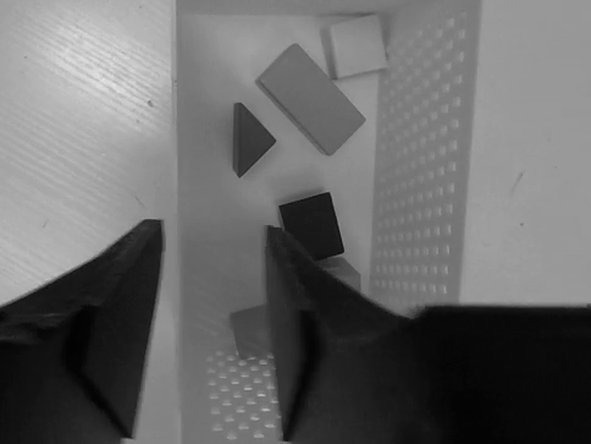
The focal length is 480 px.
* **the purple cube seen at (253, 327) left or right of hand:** Right
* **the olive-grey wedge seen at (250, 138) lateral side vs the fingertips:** Right
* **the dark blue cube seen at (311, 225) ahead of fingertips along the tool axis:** 2.7 in
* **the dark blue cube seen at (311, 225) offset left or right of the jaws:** 2.0 in to the right
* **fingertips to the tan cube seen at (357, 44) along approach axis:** 5.9 in
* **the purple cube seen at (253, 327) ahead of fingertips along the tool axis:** 1.1 in
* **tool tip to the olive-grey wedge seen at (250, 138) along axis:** 4.0 in
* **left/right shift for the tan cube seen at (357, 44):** 3.0 in to the right
